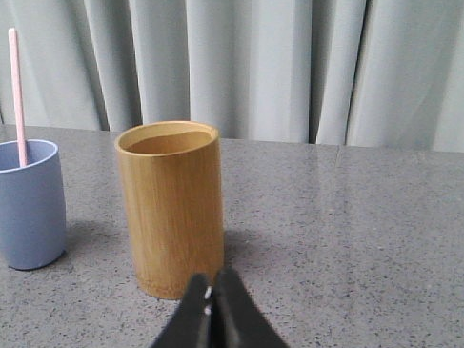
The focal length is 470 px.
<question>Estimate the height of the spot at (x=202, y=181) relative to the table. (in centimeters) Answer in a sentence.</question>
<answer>The spot at (x=202, y=181) is 10.3 centimeters above the table.</answer>
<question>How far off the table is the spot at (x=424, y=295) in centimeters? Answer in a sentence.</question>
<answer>Measured up from the table, the spot at (x=424, y=295) is at 0.0 centimeters.</answer>
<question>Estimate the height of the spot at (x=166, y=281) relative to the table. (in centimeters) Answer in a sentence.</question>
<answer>Measured up from the table, the spot at (x=166, y=281) is at 2.0 centimeters.</answer>
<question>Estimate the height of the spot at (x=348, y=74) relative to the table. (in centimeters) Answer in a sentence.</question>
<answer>Measured up from the table, the spot at (x=348, y=74) is at 10.2 centimeters.</answer>
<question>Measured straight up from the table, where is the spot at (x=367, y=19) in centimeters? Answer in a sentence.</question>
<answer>Relative to the table, the height of the spot at (x=367, y=19) is 17.1 centimeters.</answer>
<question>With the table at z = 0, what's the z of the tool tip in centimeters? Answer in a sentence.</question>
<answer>The tool tip's height over the table is 17.1 centimeters.</answer>
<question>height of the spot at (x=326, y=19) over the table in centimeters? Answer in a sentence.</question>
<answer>Measured up from the table, the spot at (x=326, y=19) is at 17.1 centimeters.</answer>
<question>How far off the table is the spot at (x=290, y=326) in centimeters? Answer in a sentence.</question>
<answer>Relative to the table, the height of the spot at (x=290, y=326) is 0.0 centimeters.</answer>
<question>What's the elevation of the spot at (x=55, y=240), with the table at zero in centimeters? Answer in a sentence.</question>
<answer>The spot at (x=55, y=240) is 2.4 centimeters above the table.</answer>
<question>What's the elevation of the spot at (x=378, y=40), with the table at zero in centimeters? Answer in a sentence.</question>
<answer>Measured up from the table, the spot at (x=378, y=40) is at 14.6 centimeters.</answer>
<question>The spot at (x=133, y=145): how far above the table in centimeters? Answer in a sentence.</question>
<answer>Measured up from the table, the spot at (x=133, y=145) is at 11.6 centimeters.</answer>
